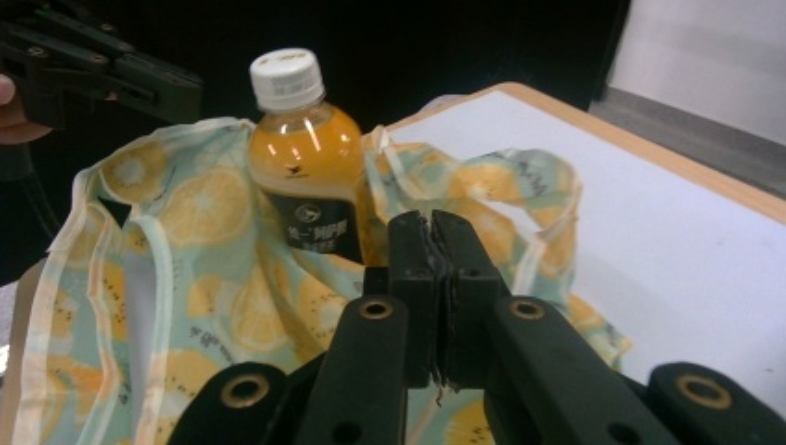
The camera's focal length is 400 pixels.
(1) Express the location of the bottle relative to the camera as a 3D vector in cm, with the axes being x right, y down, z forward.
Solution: (-4.1, -3.6, 19.1)
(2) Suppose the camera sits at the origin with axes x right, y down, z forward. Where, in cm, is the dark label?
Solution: (-3.9, -0.1, 21.0)
